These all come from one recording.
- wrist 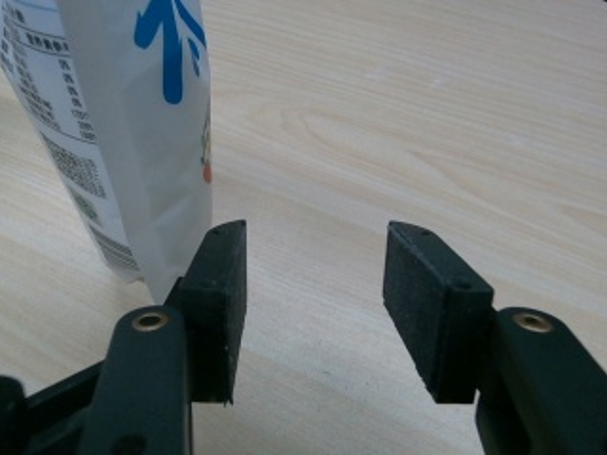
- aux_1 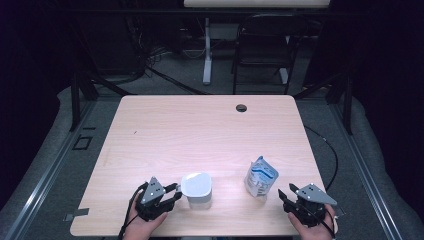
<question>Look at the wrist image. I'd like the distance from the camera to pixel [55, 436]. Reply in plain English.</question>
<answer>The photo places pixel [55, 436] at a depth of 5.6 centimeters.</answer>
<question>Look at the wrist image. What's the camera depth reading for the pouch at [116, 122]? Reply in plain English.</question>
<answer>Along the camera's viewing axis, the pouch at [116, 122] is 9.1 centimeters out.</answer>
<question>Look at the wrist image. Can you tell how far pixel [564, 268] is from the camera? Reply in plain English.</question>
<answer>The depth at pixel [564, 268] is 20.6 centimeters.</answer>
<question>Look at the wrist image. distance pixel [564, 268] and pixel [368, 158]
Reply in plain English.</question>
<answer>The distance separating pixel [564, 268] and pixel [368, 158] is roughly 11.2 centimeters.</answer>
